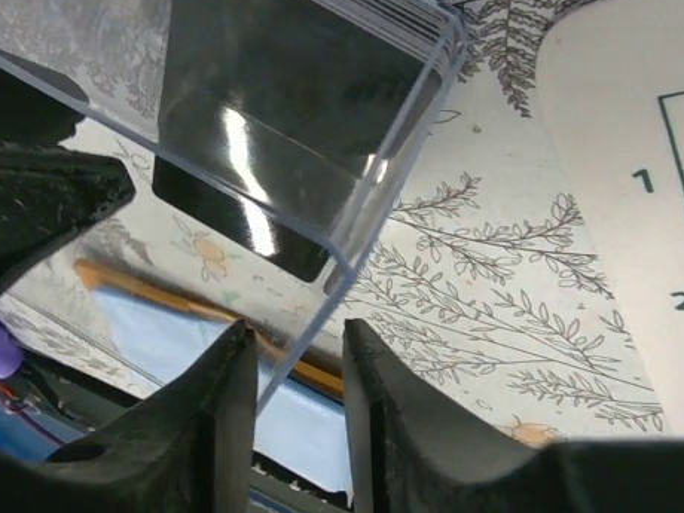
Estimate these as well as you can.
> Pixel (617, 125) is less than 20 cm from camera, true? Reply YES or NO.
YES
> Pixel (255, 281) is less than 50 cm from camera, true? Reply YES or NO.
YES
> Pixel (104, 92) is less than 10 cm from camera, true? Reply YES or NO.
NO
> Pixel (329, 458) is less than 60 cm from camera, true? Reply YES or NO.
YES
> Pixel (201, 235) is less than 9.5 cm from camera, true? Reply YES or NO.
NO
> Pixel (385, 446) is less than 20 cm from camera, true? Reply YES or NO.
YES
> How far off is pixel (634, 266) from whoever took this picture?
15.1 cm
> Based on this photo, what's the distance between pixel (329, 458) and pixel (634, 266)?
17.7 cm
